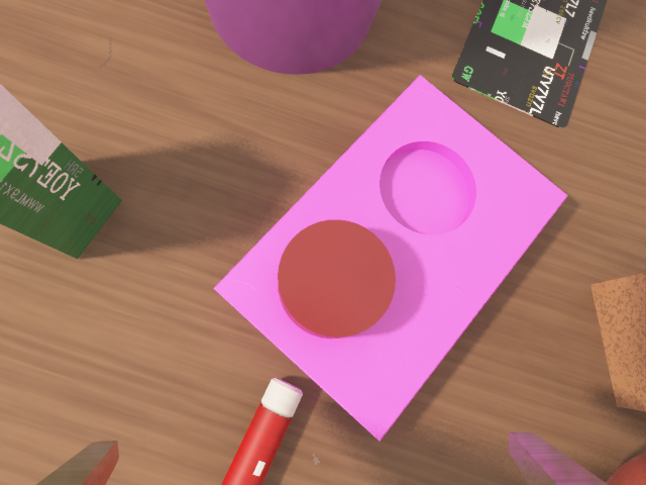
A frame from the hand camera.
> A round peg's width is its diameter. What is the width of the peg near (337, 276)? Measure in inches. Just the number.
1.4
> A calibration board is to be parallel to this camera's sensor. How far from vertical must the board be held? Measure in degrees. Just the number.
75
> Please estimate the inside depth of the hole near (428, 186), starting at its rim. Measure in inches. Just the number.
0.3
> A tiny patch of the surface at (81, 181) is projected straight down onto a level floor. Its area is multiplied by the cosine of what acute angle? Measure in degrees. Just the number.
90
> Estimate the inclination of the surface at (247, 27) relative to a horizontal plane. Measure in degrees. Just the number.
86
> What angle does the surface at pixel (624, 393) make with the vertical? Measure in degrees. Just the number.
0
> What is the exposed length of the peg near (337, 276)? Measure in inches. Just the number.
0.6
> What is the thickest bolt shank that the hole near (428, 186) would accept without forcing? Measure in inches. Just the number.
1.4
